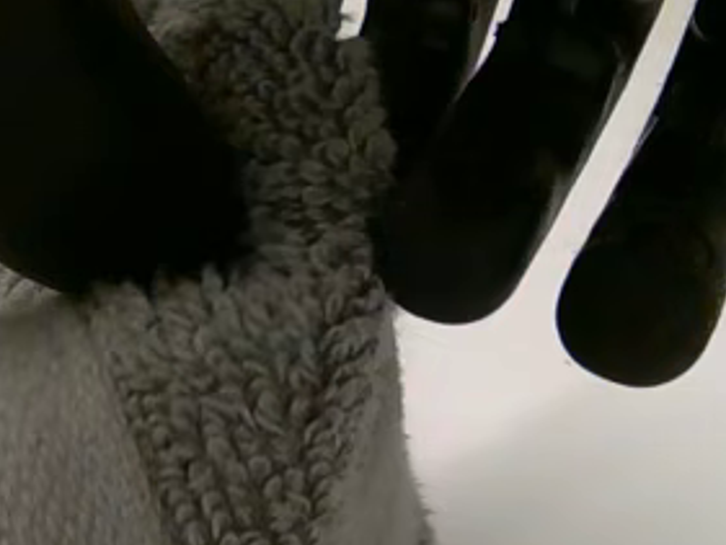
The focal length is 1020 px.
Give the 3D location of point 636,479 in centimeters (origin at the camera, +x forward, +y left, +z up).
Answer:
(32.1, -8.7, -6.6)

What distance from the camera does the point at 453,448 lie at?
12.42 inches

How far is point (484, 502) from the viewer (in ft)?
0.990

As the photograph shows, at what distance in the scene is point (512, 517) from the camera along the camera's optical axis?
0.982ft

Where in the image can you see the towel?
(171,523)

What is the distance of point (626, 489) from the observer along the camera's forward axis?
12.49 inches

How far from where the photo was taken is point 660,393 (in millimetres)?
354

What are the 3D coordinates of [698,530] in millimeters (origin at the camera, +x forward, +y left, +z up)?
(310, -103, -79)

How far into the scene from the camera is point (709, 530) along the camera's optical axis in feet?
1.020

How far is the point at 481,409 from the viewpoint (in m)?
0.330

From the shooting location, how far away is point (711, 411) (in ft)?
1.155
